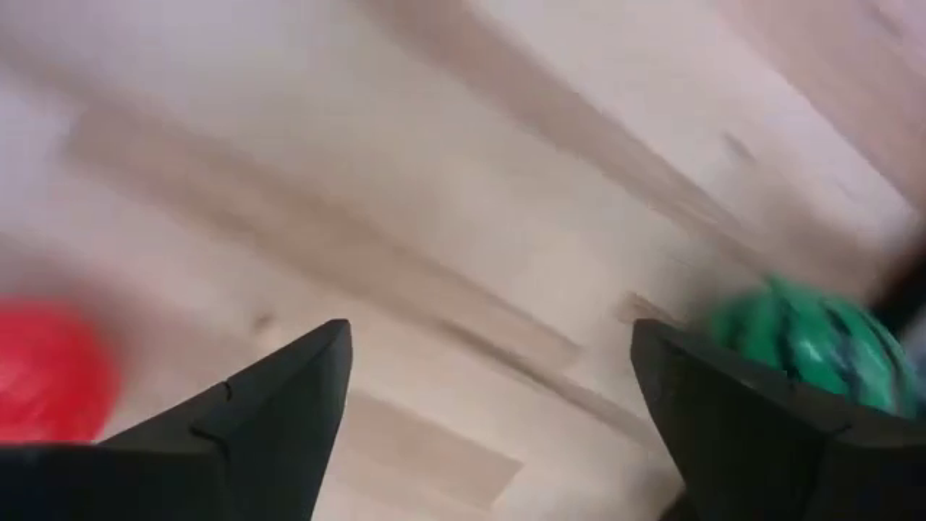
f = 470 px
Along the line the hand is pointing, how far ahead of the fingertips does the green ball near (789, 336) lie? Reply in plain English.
3.4 cm or so.
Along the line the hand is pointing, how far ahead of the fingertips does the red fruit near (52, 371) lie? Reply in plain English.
1.2 cm or so.
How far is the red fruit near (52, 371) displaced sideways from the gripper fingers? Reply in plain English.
About 12.2 cm to the left, I think.
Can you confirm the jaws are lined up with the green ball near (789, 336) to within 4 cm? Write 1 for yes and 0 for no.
0
